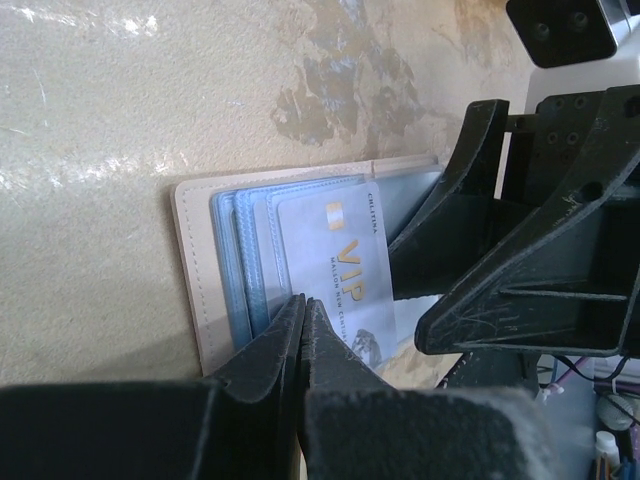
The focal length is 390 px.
<question>Do we move right or left to line up with the pale silver VIP card?
A: left
B: right</question>
<answer>B</answer>
<question>The gripper tips — how far from the beige-tan bifold card holder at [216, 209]?
A: 0.163m
B: 0.049m
C: 0.089m</question>
<answer>B</answer>
<question>Advance the TCP 0.01m along its approach direction: would it remain short of the pale silver VIP card?
A: No
B: Yes</question>
<answer>B</answer>
